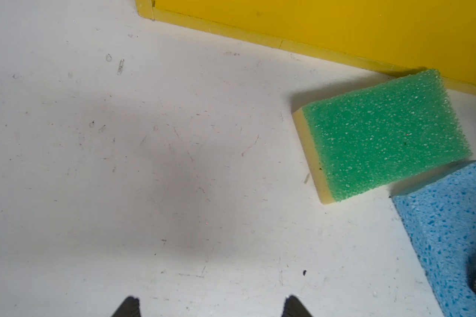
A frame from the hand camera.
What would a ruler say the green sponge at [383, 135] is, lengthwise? 12 centimeters
